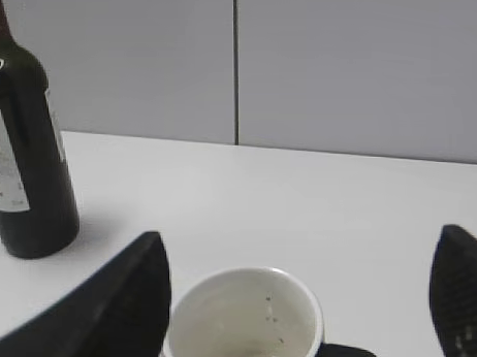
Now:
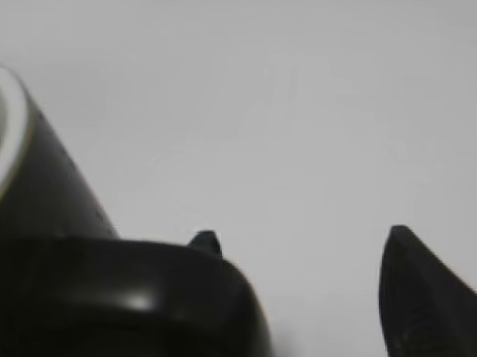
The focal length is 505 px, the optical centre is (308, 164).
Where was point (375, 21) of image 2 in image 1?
[371, 209]
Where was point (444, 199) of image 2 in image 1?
[417, 314]
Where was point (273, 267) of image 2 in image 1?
hidden
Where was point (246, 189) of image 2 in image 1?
[323, 309]
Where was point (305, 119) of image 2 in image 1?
[344, 270]
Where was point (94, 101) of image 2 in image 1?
[230, 259]
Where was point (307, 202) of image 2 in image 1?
[354, 316]
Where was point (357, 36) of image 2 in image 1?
[363, 219]
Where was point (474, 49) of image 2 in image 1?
[425, 229]
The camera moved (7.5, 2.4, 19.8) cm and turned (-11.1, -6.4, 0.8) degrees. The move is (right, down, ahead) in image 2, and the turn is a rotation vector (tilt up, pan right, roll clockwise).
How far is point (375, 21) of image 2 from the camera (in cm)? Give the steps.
Match in image 1: (371, 209)
Lens distortion: small
Corrected for the turn = (371, 209) rotated by (11.1, 6.4, -0.8) degrees = (430, 109)
Shift in y = 109 - 21 = 88 px
Pixels from centre = 109 - 164 = -55 px
Depth = (focal length * move down - pixels from centre * move ahead) / shift = (505 * 2.4 - (-55) * 19.8) / 88 = (1212 - (-1089)) / 88 = 2301 / 88 = 26.1 cm
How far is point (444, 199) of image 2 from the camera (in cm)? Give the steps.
Match in image 1: (417, 314)
Lens distortion: small
Corrected for the turn = (417, 314) rotated by (11.1, 6.4, -0.8) degrees = (474, 213)
Shift in x = 474 - 444 = 30 px
Pixels from centre = 474 - 308 = 166 px
Depth = (focal length * move right - pixels from centre * move ahead) / shift = (505 * 7.5 - 166 * 19.8) / 30 = (3787.5 - 3286.8) / 30 = 500.7 / 30 = 16.7 cm
